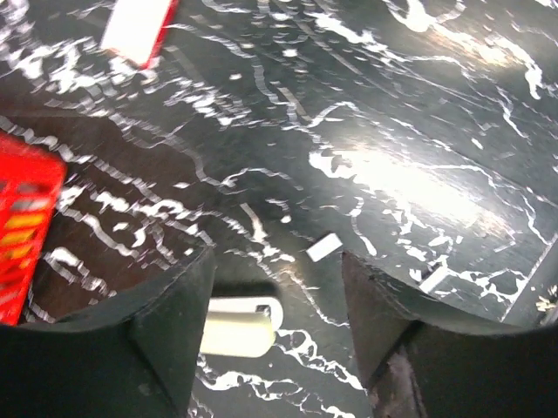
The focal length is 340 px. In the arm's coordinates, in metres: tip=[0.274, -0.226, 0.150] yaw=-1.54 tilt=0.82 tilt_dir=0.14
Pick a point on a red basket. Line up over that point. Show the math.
Red basket: pixel (31, 174)
Where the gripper would land: (295, 226)
Offset right in the picture ≈ -0.197 m
Offset up in the picture ≈ 0.040 m
Picture right, in the arm's axes = (cos(yaw), sin(yaw)) = (cos(-1.54), sin(-1.54)) = (0.031, -1.000)
Picture up, in the arm's axes = (-sin(yaw), cos(yaw)) = (1.000, 0.031)
Move = offset right × picture right + offset up × picture up = -0.197 × (0.031, -1.000) + 0.040 × (1.000, 0.031) = (0.034, 0.198) m
Goal = tip + move = (0.274, -0.226) + (0.034, 0.198) = (0.308, -0.028) m
Distance to move = √(0.034² + 0.198²) = 0.201 m
Lined up before the move (within 0.02 m)? 0.201 ≥ 0.02, so no
